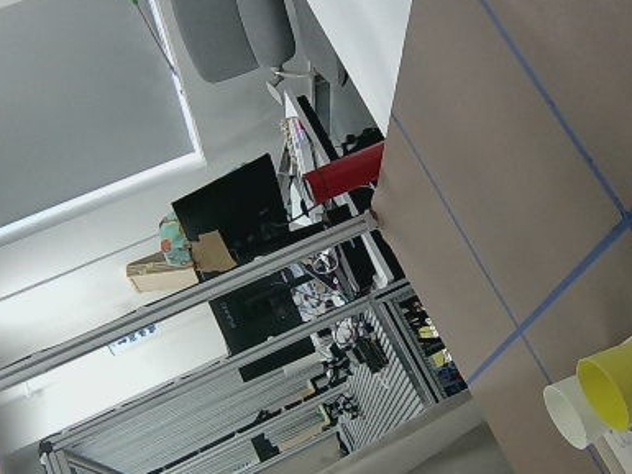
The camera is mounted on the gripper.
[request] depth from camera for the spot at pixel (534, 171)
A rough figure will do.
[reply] 84 cm
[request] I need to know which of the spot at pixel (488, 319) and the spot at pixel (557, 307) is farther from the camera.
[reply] the spot at pixel (488, 319)
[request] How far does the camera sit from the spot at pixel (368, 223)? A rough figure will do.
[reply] 155 cm
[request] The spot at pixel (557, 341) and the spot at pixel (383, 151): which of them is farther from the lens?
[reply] the spot at pixel (383, 151)
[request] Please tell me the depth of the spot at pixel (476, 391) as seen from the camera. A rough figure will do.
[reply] 140 cm
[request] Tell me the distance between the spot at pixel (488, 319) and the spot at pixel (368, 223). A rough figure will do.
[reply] 44 cm
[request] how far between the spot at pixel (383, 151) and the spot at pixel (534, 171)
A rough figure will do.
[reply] 64 cm
